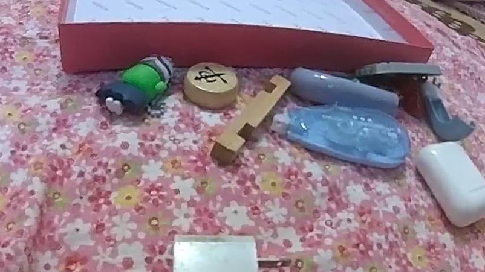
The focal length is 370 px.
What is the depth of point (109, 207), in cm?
15.7
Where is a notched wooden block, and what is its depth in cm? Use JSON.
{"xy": [248, 123], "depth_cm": 18.2}
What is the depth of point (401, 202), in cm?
17.7
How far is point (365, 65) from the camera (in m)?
0.240
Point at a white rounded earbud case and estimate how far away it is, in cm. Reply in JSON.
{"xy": [455, 184], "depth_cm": 16.7}
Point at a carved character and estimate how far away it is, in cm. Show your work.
Position in the image: (210, 84)
Edge pixels: (183, 80), (237, 91)
Apparent span = √((237 − 183)² + (91 − 80)²) = 55 px
Physical span ≈ 3.1 cm
Distance = focal length × physical span ÷ apparent span = 370 × 3.1 ÷ 55 = 20.9 cm
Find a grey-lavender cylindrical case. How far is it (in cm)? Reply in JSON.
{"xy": [345, 88], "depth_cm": 20.2}
